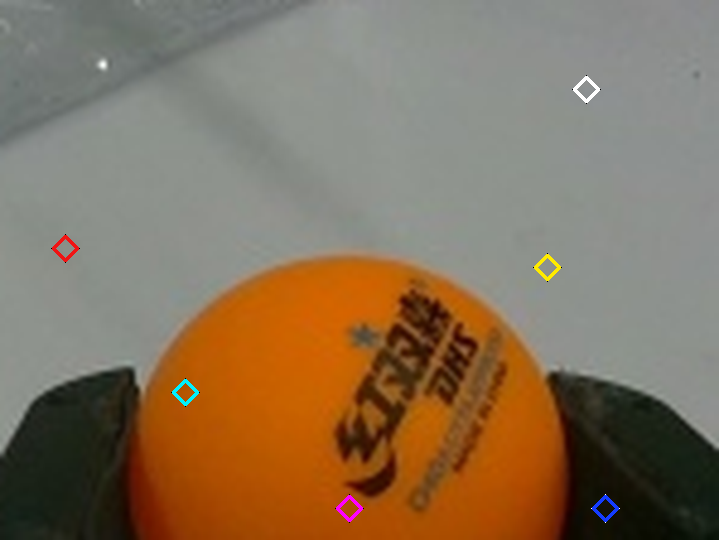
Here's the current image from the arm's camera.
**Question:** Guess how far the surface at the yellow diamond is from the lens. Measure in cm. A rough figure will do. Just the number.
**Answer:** 28

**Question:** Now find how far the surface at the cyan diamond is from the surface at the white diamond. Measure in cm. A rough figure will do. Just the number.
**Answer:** 26

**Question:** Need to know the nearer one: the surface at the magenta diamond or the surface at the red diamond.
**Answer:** surface at the magenta diamond

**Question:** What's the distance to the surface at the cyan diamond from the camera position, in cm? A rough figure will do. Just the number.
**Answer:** 8

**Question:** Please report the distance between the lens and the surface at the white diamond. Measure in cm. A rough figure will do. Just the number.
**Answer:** 32

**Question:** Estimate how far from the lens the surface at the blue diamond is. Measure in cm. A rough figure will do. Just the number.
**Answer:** 8

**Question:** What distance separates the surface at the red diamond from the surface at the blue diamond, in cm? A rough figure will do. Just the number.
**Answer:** 20

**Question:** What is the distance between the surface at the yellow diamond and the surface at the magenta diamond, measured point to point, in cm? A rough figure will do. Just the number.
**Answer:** 21

